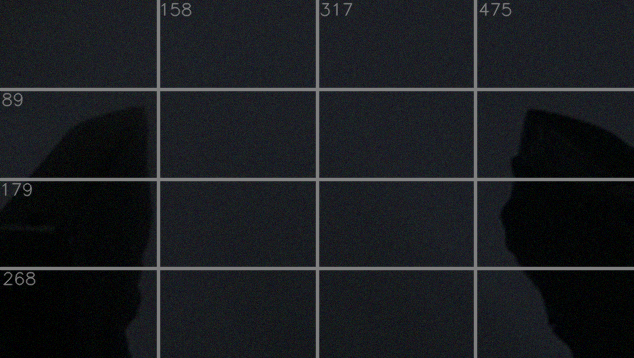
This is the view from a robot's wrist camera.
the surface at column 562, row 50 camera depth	13.1 inches
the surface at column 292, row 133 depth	11.4 inches
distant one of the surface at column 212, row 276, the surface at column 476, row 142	the surface at column 476, row 142
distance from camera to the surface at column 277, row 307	9.7 inches
